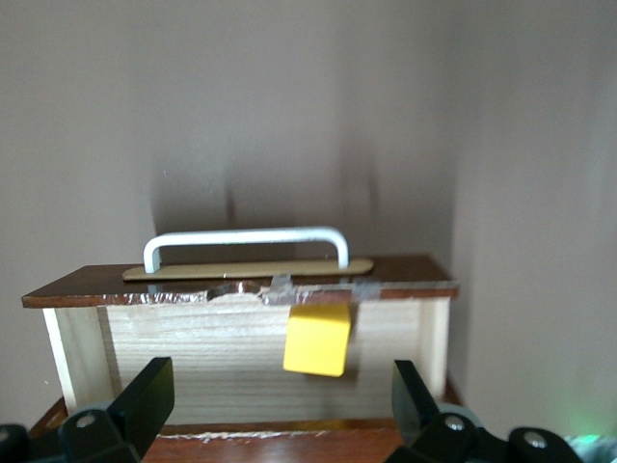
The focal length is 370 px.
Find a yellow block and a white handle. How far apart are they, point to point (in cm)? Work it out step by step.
Yellow block: at (318, 328), depth ≈ 30.2 cm
White handle: at (303, 233), depth ≈ 29.5 cm
Offset in the image plane ≈ 7.8 cm
Depth offset = 30.2 − 29.5 = 0.7 cm
Total distance = √(offset in the image plane² + depth offset²) = √(7.8² + 0.7²) = 7.8 cm
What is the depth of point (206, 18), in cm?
39.4
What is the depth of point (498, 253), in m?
0.454
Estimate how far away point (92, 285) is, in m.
0.300
